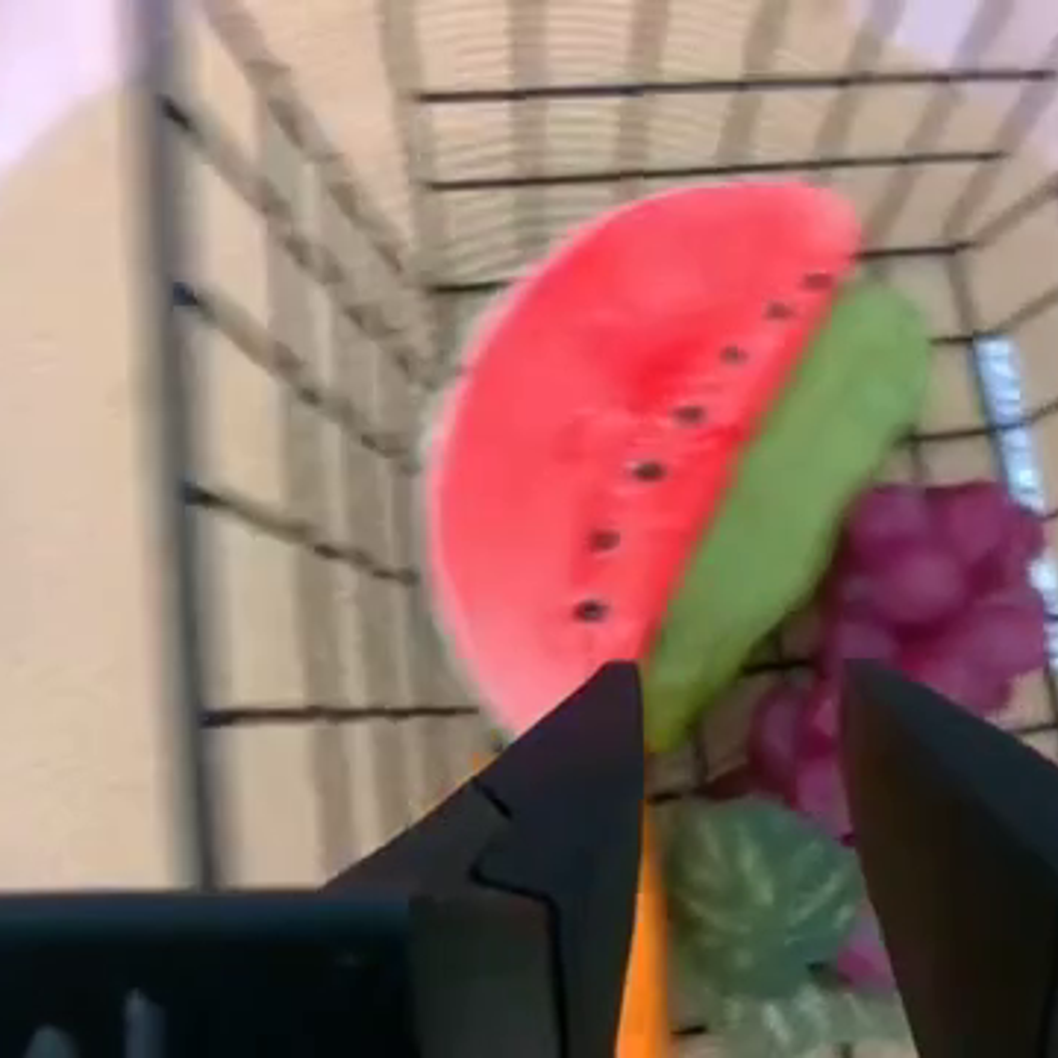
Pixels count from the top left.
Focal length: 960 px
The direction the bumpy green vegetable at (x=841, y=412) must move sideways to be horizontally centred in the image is left.
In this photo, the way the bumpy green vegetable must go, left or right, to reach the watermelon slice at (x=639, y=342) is left.
